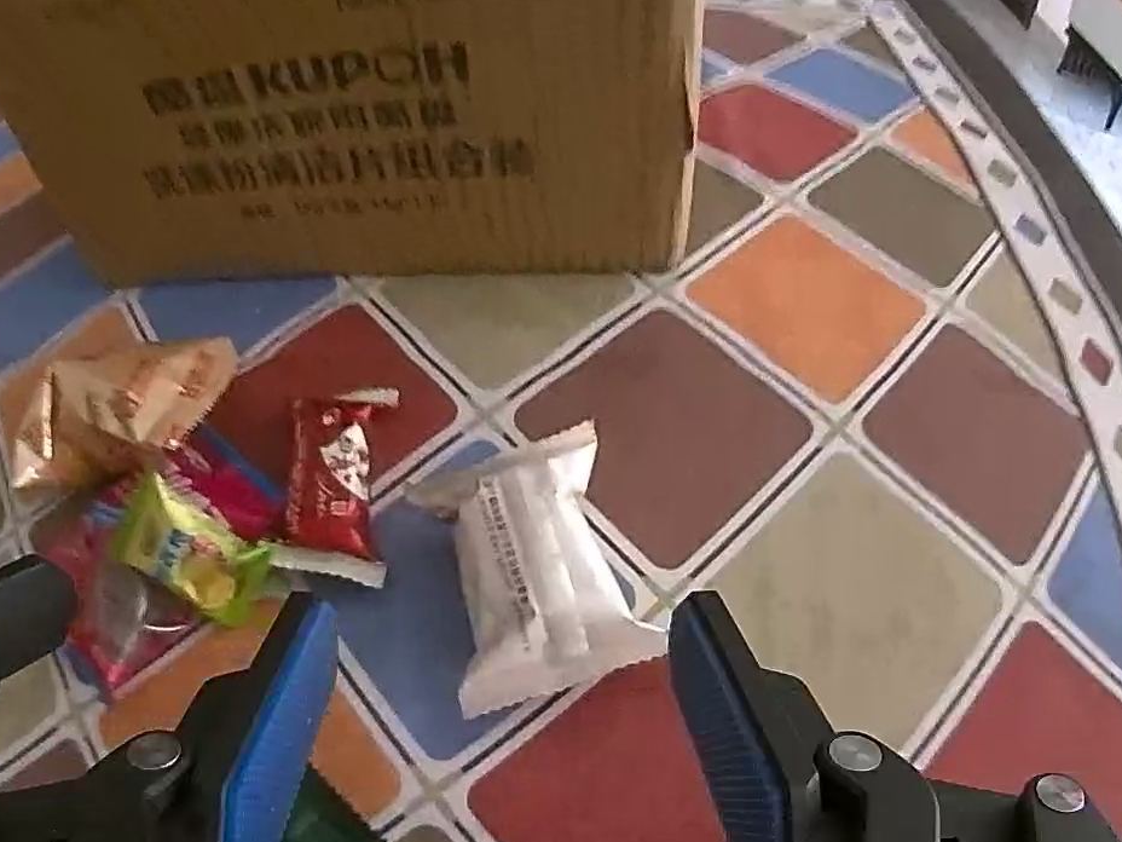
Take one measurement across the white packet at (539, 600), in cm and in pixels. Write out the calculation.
Actual span ≈ 5.8 cm
Edges: (490, 458), (570, 688)
Apparent span = √((570 − 490)² + (688 − 458)²) = 244 px
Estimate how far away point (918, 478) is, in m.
0.19
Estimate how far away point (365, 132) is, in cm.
20.8
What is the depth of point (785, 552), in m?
0.18
